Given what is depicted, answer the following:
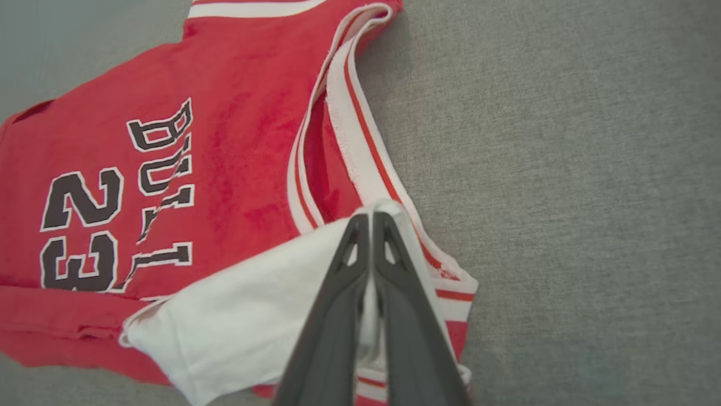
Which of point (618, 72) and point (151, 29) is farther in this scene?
point (151, 29)

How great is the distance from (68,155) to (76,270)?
9.0 centimetres

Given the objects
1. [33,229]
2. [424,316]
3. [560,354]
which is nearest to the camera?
[424,316]

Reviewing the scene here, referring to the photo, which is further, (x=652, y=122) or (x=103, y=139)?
(x=103, y=139)

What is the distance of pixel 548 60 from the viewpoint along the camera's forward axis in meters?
0.163

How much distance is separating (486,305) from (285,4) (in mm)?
218

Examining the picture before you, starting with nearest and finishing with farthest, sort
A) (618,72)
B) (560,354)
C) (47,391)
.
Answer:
1. (560,354)
2. (618,72)
3. (47,391)

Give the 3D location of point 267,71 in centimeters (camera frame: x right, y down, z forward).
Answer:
(-5.8, -8.1, 19.8)

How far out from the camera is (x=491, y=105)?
6.42 inches

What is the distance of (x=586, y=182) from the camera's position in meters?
0.140

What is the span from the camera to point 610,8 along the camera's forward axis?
0.537 feet

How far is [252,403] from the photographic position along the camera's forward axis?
0.510 ft

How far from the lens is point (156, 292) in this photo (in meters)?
0.173

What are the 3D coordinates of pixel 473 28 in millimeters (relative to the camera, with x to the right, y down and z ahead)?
(64, -99, 183)

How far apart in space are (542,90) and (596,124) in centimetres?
2.9

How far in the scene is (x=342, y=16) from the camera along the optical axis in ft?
0.640

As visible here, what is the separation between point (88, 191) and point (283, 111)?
0.152 meters

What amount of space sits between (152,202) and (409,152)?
158 mm

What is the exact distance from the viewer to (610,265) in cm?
12.9

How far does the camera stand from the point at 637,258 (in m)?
0.127

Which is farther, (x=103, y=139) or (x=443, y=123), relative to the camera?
(x=103, y=139)

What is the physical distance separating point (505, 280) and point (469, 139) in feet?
0.224

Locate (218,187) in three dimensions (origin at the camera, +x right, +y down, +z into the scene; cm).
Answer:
(-7.9, -0.9, 18.0)
